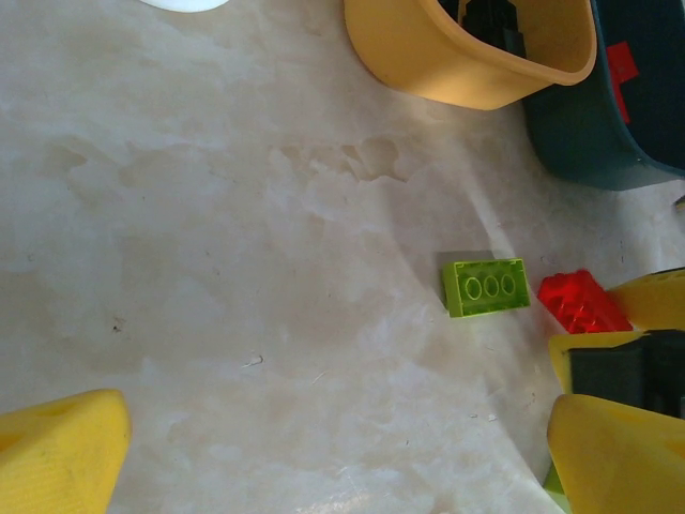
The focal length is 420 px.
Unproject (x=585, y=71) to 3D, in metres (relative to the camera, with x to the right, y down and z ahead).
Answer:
(0.150, -0.113, 0.249)

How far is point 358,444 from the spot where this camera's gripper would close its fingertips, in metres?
0.121

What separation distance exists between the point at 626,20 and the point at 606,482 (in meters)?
0.470

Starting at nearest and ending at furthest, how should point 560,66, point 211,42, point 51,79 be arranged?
point 51,79 < point 211,42 < point 560,66

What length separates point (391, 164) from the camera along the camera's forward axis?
9.65 inches

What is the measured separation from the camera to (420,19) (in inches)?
7.67

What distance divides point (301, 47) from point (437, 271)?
5.75 inches

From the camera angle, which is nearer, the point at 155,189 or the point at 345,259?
the point at 155,189

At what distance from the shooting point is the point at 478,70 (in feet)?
0.720

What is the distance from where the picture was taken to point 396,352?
0.732 feet

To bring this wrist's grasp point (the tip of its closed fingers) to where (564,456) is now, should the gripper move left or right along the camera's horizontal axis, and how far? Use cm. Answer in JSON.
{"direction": "right", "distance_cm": 4.8}

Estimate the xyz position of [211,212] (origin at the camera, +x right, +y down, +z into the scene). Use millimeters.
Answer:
(-54, -21, 185)

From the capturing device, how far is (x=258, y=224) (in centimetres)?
19.6

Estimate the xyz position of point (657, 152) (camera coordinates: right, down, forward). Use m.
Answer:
(0.285, -0.096, 0.368)

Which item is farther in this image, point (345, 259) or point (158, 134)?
point (345, 259)

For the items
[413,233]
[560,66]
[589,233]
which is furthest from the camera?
[589,233]

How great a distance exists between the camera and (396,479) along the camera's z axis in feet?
0.687

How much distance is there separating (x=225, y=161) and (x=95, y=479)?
141 millimetres

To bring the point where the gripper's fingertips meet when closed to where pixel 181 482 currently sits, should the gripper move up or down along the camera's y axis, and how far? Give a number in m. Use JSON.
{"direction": "down", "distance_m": 0.051}

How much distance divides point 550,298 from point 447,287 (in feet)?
0.319

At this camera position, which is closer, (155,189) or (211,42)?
(155,189)

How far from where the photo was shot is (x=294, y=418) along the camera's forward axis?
0.188m

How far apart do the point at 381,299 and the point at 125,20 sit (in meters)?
0.175

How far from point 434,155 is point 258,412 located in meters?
0.183

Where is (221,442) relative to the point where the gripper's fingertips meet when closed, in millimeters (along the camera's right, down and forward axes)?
(-47, 40, 76)

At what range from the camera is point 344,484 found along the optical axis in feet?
0.637

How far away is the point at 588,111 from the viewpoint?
274 millimetres
